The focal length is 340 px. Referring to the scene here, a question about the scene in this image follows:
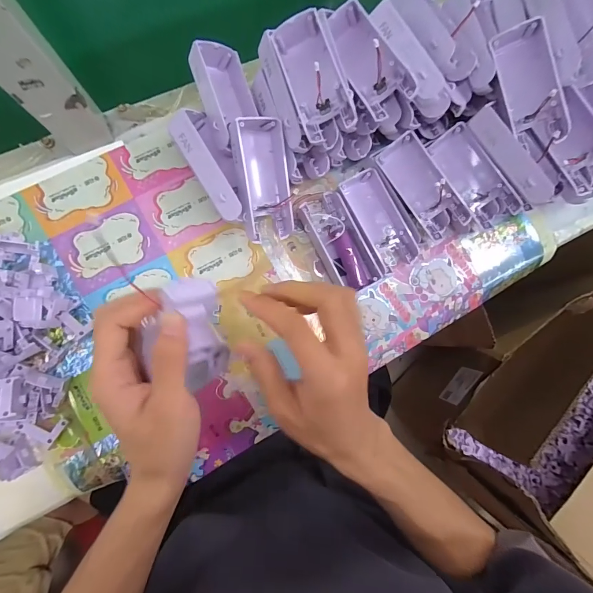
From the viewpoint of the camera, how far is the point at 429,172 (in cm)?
36.2

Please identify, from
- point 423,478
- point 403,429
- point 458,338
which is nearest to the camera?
point 423,478

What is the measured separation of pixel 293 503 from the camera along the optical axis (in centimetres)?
40.5

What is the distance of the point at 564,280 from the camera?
770 mm

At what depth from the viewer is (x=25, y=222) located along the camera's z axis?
337mm

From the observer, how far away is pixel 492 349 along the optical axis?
61.5cm

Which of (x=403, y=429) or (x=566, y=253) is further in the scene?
(x=403, y=429)

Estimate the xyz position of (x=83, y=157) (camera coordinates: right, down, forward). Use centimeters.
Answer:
(-21.4, -13.9, 34.3)

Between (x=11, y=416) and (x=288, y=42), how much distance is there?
0.404 m

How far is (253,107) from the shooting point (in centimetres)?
34.1

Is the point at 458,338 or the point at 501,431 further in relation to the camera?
the point at 458,338

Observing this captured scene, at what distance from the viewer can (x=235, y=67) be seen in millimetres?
348

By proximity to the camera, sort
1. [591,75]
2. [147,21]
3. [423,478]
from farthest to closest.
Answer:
[147,21]
[591,75]
[423,478]

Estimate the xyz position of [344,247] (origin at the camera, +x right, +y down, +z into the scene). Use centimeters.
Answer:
(5.1, -5.2, 36.2)

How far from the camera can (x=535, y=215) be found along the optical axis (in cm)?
41.3

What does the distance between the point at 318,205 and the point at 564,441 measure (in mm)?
916

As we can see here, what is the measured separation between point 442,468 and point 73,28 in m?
1.130

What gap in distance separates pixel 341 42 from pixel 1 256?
0.381m

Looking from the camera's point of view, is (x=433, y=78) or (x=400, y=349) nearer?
(x=433, y=78)

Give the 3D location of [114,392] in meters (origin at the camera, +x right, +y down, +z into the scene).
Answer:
(-0.111, 0.059, 0.208)

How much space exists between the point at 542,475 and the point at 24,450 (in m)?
1.063

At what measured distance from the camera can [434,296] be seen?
38.6cm

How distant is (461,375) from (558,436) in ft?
1.008
